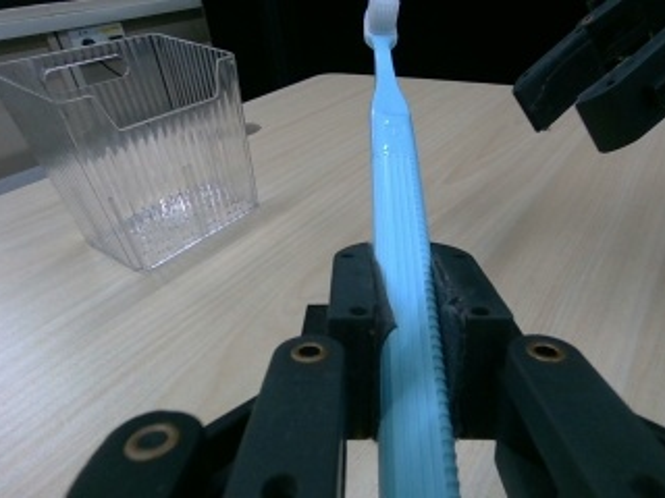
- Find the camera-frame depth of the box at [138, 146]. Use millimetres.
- 245 mm
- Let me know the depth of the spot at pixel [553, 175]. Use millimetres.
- 323 mm
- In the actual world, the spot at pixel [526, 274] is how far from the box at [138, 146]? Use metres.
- 0.217 m
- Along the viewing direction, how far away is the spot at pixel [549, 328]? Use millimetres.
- 196 mm
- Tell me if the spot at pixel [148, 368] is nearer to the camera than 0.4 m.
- yes
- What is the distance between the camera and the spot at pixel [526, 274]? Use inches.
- 9.1 in
